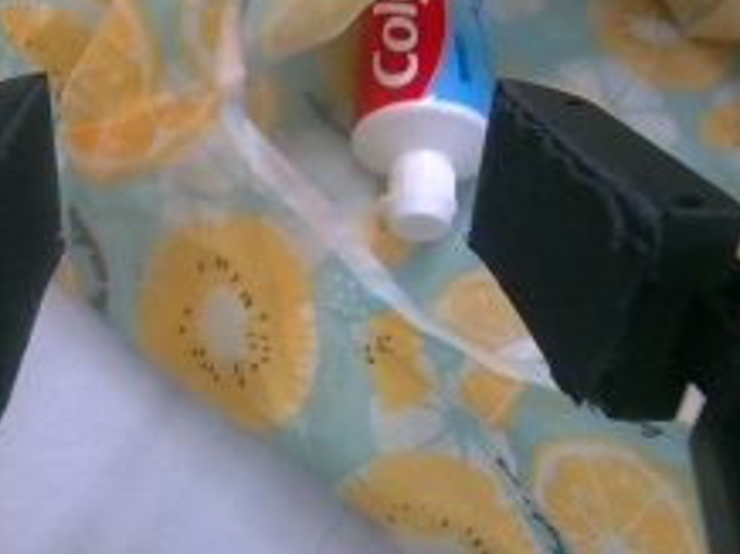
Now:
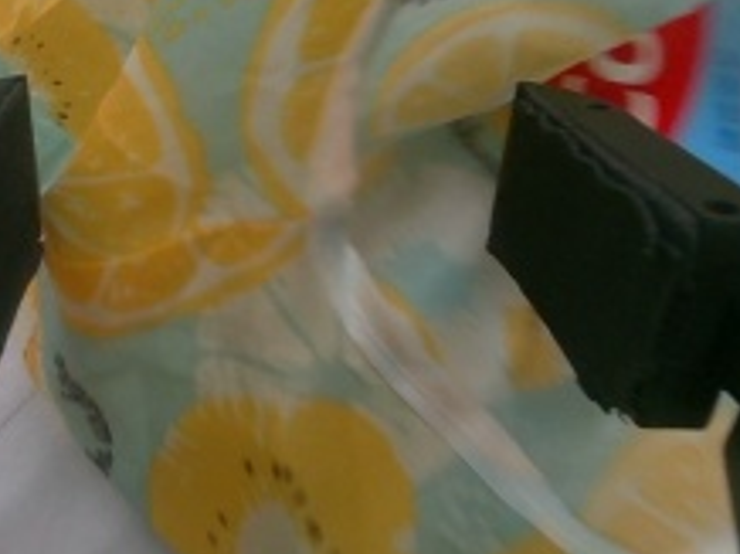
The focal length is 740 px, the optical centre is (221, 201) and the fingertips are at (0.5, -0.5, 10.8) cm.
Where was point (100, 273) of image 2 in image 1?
[99, 130]
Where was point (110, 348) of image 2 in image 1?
[106, 192]
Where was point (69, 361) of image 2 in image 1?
[79, 209]
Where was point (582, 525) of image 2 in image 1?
[424, 316]
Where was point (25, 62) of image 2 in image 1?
[34, 59]
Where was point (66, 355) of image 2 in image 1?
[77, 204]
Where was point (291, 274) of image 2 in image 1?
[214, 129]
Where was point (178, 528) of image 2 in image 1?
[156, 339]
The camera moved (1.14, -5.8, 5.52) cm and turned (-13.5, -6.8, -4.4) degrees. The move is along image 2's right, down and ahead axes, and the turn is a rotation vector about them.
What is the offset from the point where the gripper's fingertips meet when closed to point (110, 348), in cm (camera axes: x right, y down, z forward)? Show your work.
In image 1: (106, 192)
Lens distortion: small
Corrected for the turn = (106, 192) rotated by (13.5, 6.8, 4.4) degrees = (201, 9)
Disparity in y = 9 - 348 = -339 px
Pixels from centre = 9 - 201 = -192 px
Depth = (focal length × move down - pixels from centre × move ahead) / disparity = (740 × (-5.8) - (-192) × 5.52) / (-339) = (-4292 - (-1059.84)) / (-339) = -3232.16 / (-339) = 9.5 cm
Right of the camera = (x - centre x) × depth / focal length = (110 - 221) × 9.5 / 740 = -1.4 cm
Down from the camera = (y - centre y) × depth / focal length = (348 - 201) × 9.5 / 740 = 1.9 cm
From the fingertips = (right, down, depth) - fingertips = (-1.4, 1.9, 9.5) - (0.5, -0.5, 10.8) = (-1.9, 2.4, -1.3) cm
Between the fingers? no
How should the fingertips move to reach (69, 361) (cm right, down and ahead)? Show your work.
In image 1: (79, 209)
Lens distortion: small
Corrected for the turn = (79, 209) rotated by (13.5, 6.8, 4.4) degrees = (173, 25)
Disparity in y = 25 - 361 = -336 px
Pixels from centre = 25 - 201 = -176 px
Depth = (focal length × move down - pixels from centre × move ahead) / disparity = (740 × (-5.8) - (-176) × 5.52) / (-336) = (-4292 - (-971.52)) / (-336) = -3320.48 / (-336) = 9.9 cm
Right of the camera = (x - centre x) × depth / focal length = (69 - 221) × 9.9 / 740 = -2.0 cm
Down from the camera = (y - centre y) × depth / focal length = (361 - 201) × 9.9 / 740 = 2.1 cm
From the fingertips = (right, down, depth) - fingertips = (-2.0, 2.1, 9.9) - (0.5, -0.5, 10.8) = (-2.5, 2.6, -0.9) cm
Between the fingers? no
